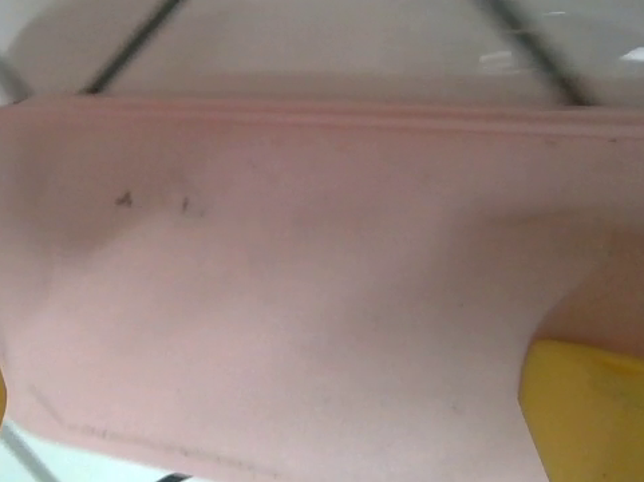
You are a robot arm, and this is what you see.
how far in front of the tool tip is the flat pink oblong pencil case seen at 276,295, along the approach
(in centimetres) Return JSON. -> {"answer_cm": 2.5}
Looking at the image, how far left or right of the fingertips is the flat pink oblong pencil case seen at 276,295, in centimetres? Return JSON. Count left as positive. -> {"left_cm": -0.4}
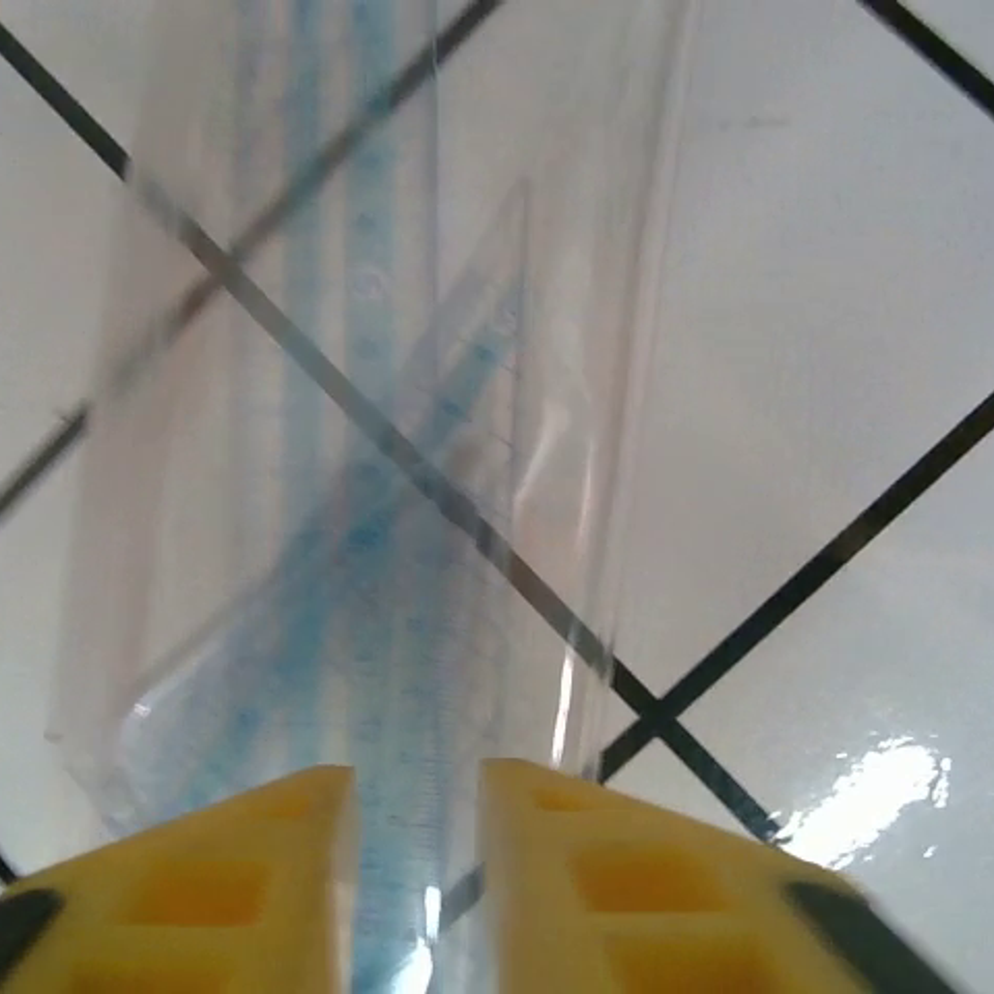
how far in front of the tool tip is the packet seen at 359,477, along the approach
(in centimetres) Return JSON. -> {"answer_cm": 5.2}
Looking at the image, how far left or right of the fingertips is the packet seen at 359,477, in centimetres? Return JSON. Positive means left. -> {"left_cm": 0.9}
